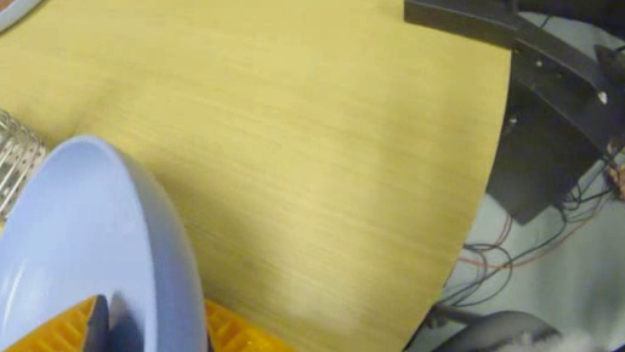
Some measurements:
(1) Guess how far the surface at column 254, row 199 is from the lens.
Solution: 9.2in
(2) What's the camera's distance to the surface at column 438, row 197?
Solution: 8.7in
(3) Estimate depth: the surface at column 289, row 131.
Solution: 9.8in
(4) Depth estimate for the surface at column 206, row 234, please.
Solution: 8.9in
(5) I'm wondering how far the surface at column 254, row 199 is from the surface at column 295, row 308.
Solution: 3.0in
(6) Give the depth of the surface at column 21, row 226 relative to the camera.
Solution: 7.4in
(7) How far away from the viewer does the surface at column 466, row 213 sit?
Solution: 8.5in
